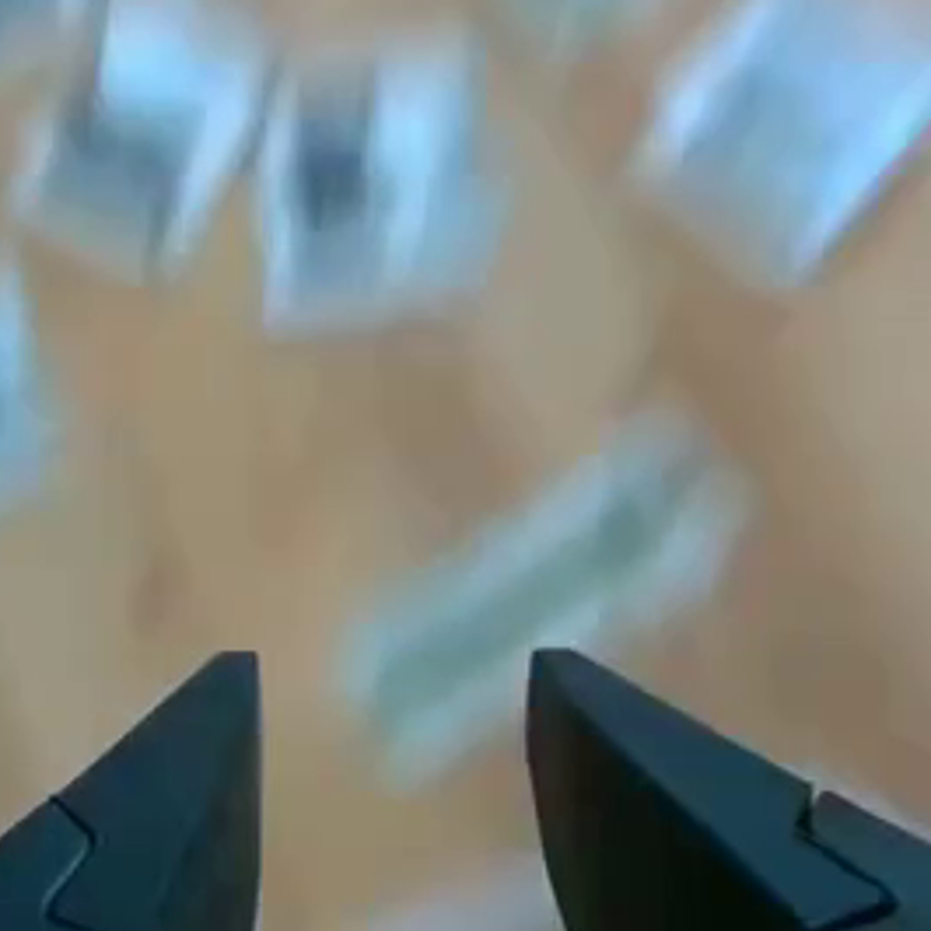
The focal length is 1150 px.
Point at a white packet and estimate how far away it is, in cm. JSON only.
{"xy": [803, 92], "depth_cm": 26.4}
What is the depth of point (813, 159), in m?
0.26
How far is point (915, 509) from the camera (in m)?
0.25
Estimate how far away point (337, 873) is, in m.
0.25
